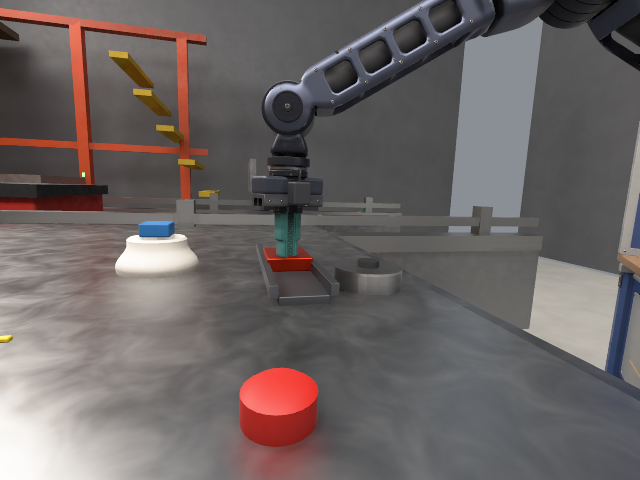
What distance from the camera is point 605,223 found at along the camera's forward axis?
4.686 metres

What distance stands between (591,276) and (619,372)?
14.043 ft

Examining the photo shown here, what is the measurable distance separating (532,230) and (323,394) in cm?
671.0

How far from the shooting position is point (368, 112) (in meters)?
4.728

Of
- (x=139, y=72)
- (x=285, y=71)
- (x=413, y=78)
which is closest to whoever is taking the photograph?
(x=139, y=72)

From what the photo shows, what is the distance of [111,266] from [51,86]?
178.93 inches

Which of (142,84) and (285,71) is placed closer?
(142,84)

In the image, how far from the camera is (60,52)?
380.8 centimetres

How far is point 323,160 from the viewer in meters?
4.684

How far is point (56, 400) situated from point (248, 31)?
487.7 cm

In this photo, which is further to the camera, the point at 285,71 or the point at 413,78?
the point at 413,78

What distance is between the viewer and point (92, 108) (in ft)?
12.992

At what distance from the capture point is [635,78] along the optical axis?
4.325 meters

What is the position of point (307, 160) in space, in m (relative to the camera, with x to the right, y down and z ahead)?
(-0.020, -0.127, 0.539)

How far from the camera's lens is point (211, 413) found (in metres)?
0.231

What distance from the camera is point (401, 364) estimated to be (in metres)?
0.305

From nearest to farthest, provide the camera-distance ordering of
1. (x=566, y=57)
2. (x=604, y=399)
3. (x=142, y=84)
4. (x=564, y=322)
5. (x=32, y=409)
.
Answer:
(x=32, y=409), (x=604, y=399), (x=564, y=322), (x=142, y=84), (x=566, y=57)

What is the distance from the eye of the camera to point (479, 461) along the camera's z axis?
19.7cm

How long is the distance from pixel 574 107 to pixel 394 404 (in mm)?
6536

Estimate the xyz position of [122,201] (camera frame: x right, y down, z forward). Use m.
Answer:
(-1.465, -0.286, 2.498)

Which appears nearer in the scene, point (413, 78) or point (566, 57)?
point (413, 78)

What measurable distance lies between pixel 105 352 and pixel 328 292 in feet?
0.878

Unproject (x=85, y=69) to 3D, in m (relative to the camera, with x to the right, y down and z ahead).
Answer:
(-2.431, -1.767, 3.490)
